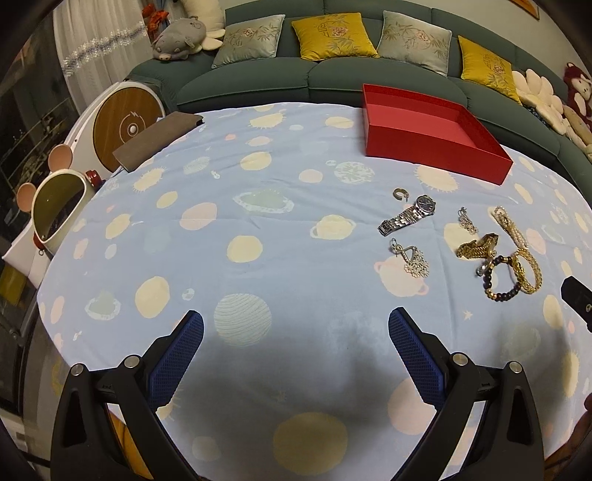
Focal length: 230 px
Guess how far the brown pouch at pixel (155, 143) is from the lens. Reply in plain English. Roughly 38.4cm.
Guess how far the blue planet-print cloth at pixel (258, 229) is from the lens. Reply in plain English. Roughly 22.9cm.
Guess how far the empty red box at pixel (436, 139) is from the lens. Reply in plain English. Roughly 23.5cm.
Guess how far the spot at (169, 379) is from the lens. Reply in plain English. Roughly 6.9cm.
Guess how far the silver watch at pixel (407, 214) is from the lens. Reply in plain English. Roughly 22.5cm.
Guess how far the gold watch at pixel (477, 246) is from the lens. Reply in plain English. Roughly 18.3cm.
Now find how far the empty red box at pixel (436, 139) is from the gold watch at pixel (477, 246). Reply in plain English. That's roughly 15.0cm.
